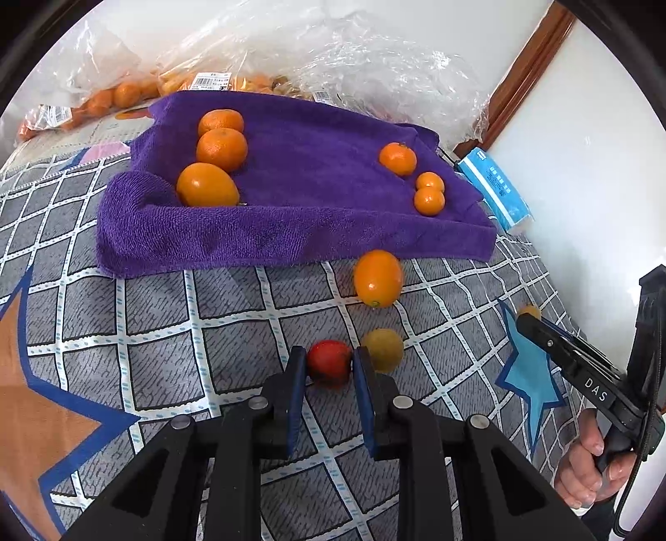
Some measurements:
[request] Who's closer to the camera, the spot at (x=319, y=261) or the spot at (x=114, y=360)? Reply in plain English.
[reply] That's the spot at (x=114, y=360).
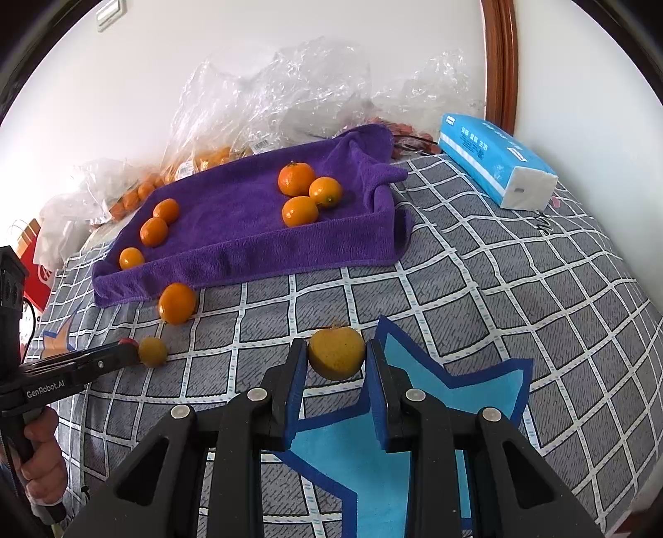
[request] Who's closer to the camera, the spot at (x=279, y=396) or the spot at (x=321, y=180)? Reply in plain English.
[reply] That's the spot at (x=279, y=396).
